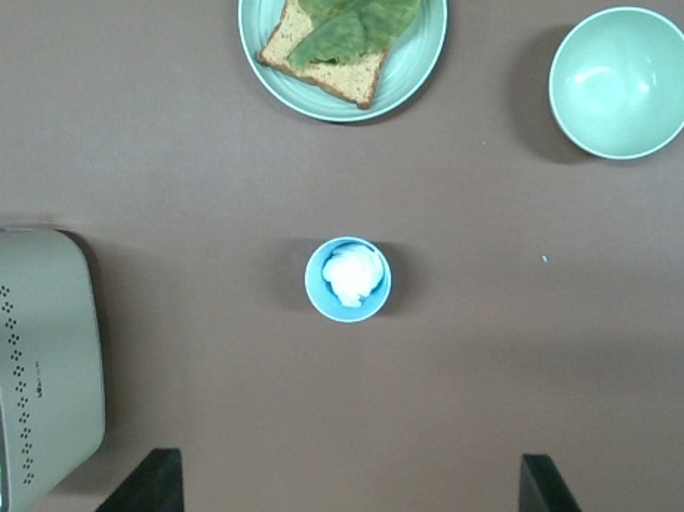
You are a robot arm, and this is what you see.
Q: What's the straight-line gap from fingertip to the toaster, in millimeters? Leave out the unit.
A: 416
